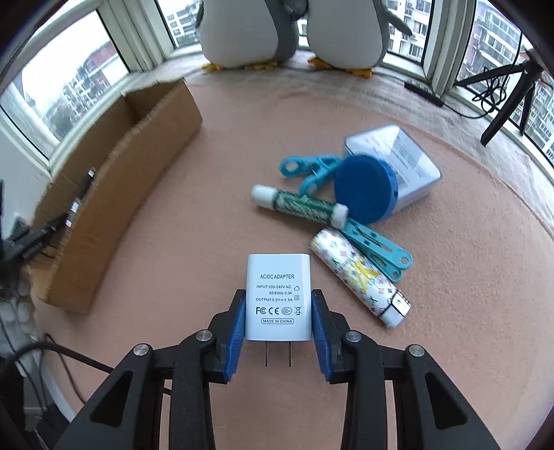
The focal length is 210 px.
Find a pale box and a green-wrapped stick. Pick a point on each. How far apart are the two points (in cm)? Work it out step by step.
Pale box: pixel (398, 163), depth ≈ 14.0 cm
Green-wrapped stick: pixel (300, 204), depth ≈ 14.3 cm
Difference in the image plane ≈ 8.7 cm
Depth difference = 14.3 - 14.0 = 0.3 cm
Straight-line distance = √(difference in the image plane² + depth difference²) = √(8.7² + 0.3²) = 8.7 cm
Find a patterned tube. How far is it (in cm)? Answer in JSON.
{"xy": [360, 277], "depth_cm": 12.7}
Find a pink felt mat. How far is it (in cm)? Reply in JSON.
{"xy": [194, 249], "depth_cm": 16.1}
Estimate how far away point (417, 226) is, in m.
0.146
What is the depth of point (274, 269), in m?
0.109
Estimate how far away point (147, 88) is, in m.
0.184
